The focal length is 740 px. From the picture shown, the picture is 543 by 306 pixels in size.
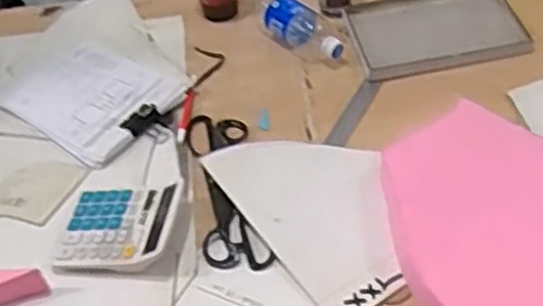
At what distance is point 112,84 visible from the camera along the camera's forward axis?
111.5 cm

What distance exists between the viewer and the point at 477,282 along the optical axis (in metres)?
0.761

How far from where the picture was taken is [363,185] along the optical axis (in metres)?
0.907

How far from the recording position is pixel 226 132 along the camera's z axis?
3.373 ft

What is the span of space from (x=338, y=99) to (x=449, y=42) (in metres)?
0.190

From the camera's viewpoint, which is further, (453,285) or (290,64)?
(290,64)

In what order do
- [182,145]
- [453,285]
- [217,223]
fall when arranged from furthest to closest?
1. [182,145]
2. [217,223]
3. [453,285]

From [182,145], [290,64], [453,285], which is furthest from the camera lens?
[290,64]

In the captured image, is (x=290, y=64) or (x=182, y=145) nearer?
(x=182, y=145)

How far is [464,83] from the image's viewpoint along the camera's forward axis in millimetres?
1014

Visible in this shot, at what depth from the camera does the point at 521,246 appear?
2.590 ft

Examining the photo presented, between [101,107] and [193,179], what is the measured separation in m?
0.209

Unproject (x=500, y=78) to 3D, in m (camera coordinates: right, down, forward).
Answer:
(0.331, -0.108, 1.042)

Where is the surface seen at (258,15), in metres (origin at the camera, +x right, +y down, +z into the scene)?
(-0.021, -0.222, 1.207)

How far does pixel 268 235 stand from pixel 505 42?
492 mm

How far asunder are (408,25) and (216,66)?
12.02 inches

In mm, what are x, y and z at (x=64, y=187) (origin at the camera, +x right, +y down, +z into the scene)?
(-264, 45, 994)

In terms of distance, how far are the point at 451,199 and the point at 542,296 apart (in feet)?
0.519

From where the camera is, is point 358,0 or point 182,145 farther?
point 358,0

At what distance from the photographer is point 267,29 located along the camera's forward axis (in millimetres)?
1183

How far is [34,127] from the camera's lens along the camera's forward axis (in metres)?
1.072

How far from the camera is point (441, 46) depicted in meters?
1.080

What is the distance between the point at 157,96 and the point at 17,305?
35.6cm
